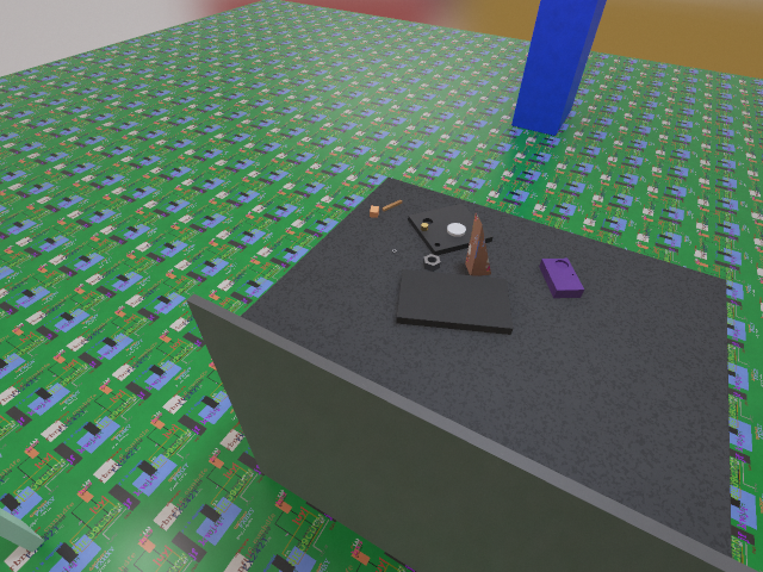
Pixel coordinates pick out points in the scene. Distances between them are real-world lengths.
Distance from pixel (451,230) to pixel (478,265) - 15.9 cm
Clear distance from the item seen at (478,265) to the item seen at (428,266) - 6.9 cm
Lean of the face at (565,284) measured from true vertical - 88 deg
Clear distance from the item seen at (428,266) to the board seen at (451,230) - 1.8 cm
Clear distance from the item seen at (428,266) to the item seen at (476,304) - 2.5 cm
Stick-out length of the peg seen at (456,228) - 0.9 cm
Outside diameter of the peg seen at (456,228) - 5.0 cm
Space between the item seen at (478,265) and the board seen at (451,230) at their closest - 5.3 cm
